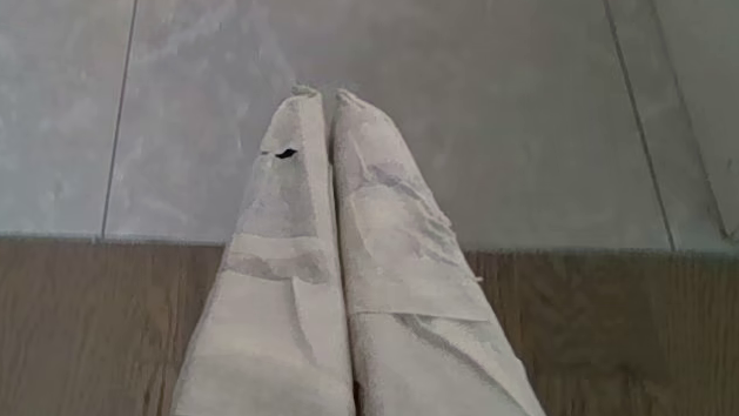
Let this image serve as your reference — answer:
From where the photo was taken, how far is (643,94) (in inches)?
38.59

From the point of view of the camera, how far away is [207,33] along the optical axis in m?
0.936

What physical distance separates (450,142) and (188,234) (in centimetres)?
32.2

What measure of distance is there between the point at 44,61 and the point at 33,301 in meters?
0.315

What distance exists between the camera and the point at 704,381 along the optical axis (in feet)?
2.702

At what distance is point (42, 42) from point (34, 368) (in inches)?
16.33

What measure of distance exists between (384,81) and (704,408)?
479 millimetres

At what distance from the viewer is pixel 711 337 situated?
84.6 cm

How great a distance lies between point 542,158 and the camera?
917mm

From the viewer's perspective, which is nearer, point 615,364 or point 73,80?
point 615,364

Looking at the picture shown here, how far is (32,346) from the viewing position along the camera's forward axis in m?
0.720

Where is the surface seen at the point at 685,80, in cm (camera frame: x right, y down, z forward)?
(37.5, -15.6, 97.5)

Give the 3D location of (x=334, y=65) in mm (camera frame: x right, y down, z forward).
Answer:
(-46, -177, 939)

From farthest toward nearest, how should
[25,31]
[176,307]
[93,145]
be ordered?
[25,31], [93,145], [176,307]

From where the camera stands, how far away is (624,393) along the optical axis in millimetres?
805

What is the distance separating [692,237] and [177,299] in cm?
56.2

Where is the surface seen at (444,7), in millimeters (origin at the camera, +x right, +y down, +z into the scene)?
(94, -263, 1006)

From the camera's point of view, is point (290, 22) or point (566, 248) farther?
point (290, 22)

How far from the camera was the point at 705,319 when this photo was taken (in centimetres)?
85.4

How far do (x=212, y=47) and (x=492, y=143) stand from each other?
0.360 meters

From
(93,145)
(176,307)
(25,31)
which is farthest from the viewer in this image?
(25,31)

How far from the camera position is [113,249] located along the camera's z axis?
782mm

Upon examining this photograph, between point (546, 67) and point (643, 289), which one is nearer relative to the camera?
point (643, 289)
